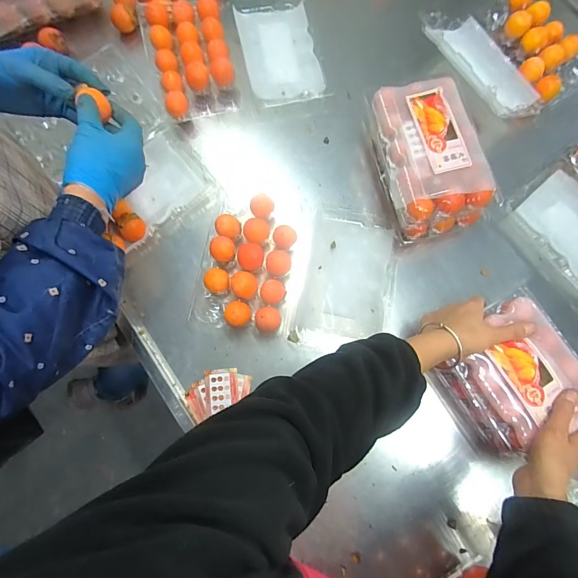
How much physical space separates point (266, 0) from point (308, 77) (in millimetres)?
173

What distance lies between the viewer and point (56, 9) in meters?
0.701

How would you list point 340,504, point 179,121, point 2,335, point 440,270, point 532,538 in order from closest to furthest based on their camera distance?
point 2,335, point 532,538, point 340,504, point 440,270, point 179,121

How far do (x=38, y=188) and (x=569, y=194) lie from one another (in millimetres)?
801

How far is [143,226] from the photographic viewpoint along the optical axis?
0.591 metres

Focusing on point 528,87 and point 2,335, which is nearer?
point 2,335

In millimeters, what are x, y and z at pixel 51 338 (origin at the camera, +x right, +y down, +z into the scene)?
(-228, 49, 344)

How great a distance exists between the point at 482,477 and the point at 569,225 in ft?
1.665

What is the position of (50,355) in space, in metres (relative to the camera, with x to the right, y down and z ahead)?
(-0.230, 0.066, 0.345)

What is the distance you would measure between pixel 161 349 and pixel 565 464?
56.5 centimetres

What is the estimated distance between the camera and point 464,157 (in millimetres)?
523

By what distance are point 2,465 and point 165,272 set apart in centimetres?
121.0

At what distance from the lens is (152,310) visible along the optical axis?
58.3cm

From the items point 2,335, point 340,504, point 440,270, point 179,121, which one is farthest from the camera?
point 179,121

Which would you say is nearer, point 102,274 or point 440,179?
point 102,274

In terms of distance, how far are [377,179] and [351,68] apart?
0.249 metres

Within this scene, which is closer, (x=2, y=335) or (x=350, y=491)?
(x=2, y=335)

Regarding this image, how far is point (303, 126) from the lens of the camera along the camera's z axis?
0.676 metres

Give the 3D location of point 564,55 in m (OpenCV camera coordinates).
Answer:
(0.486, -0.407, 0.646)

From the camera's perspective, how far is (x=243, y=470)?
0.208 meters

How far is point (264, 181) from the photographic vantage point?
65.1cm

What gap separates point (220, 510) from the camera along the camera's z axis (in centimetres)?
18.1

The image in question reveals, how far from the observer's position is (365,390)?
0.333 metres
